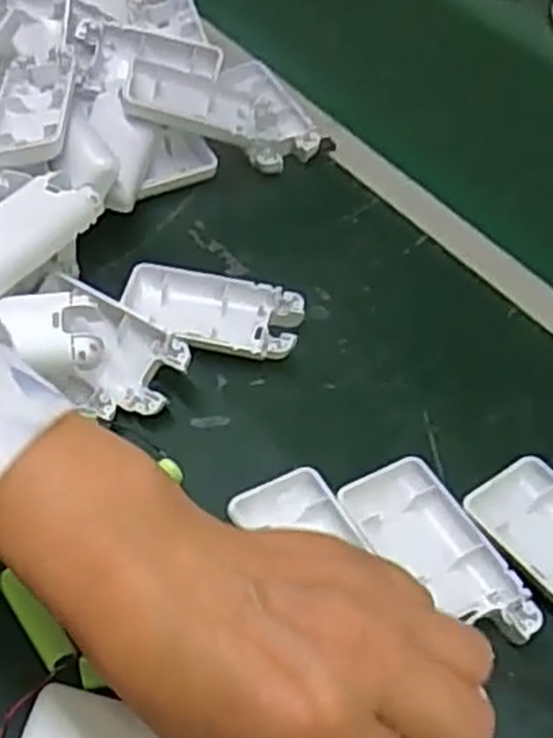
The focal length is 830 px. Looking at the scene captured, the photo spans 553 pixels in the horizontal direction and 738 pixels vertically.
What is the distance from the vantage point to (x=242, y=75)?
583 mm

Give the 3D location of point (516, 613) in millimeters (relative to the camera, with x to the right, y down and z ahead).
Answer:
(98, 103, 349)

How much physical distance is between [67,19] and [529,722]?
49.7 centimetres

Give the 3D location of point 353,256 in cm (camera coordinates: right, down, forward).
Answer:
(4.0, -6.0, 49.7)

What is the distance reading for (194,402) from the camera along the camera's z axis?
425mm

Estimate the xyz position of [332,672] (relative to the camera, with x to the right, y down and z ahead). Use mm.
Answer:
(16, 87, 230)

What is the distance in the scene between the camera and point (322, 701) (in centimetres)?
22.6

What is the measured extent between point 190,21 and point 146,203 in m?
0.184

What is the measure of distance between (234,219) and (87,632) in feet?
1.081

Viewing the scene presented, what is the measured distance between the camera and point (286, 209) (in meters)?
0.527

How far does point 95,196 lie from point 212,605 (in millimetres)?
273

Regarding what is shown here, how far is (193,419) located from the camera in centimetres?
41.8

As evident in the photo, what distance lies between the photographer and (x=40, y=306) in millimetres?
404

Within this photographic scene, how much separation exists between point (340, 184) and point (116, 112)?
0.142m

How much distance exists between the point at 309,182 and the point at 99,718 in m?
0.359

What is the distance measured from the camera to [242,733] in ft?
0.747

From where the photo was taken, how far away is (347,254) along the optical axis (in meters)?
0.496

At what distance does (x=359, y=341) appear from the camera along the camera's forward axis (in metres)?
0.458
